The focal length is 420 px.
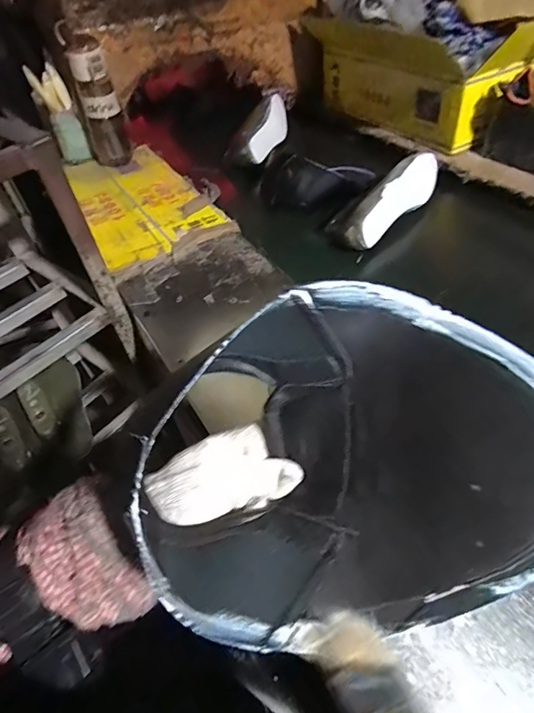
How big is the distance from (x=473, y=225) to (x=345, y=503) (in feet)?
2.122

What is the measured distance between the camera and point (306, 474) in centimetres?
28.9

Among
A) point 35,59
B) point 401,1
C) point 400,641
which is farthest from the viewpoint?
point 35,59

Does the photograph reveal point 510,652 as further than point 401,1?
No

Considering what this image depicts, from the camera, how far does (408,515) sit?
9.72 inches

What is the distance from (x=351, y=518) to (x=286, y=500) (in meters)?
0.048

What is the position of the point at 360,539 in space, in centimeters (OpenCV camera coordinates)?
(5.6, 11.1, 25.5)

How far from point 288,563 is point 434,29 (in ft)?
2.848

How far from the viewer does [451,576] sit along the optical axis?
22.9 cm

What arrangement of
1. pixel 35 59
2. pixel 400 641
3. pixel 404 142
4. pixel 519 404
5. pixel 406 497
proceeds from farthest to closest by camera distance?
pixel 35 59, pixel 404 142, pixel 400 641, pixel 406 497, pixel 519 404

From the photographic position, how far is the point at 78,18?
0.788 metres

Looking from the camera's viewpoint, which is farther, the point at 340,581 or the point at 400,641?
the point at 400,641

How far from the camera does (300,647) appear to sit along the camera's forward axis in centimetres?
22.8

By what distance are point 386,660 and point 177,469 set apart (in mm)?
162

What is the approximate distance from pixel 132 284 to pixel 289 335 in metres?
0.429

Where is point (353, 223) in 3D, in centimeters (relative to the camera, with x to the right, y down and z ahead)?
(13.4, -20.7, 65.7)

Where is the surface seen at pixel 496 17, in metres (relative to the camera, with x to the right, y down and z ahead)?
(0.374, -0.553, 0.689)

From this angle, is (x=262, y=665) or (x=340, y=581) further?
(x=262, y=665)

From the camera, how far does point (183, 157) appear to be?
1.314m

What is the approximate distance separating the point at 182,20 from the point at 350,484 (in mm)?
992

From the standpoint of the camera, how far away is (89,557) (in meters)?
0.267

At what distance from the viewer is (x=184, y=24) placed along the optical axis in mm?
869

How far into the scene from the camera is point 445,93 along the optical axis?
793mm
